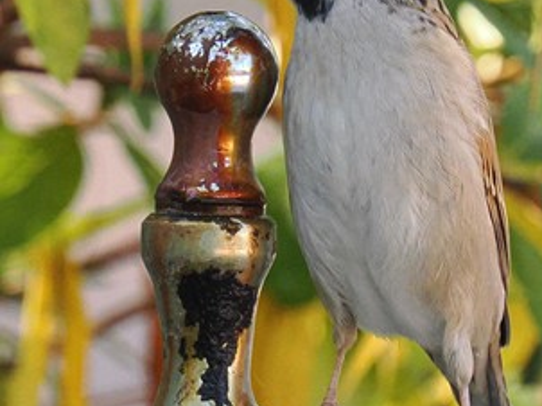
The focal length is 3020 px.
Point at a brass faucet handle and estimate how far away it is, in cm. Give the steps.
Pixel: (214, 112)
Endpoints: (209, 212), (219, 13)
Size in pixels = √((219 - 209)² + (212 - 13)²) = 199 px
Real size ≈ 4.2 cm
Distance = focal length · real size / size in pixels = 3020 · 4.2 / 199 = 63.7 cm
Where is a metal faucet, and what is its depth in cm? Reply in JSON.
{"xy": [205, 326], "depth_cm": 64.2}
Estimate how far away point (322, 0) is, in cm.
78.3
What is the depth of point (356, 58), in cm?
76.3
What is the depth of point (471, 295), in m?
0.811
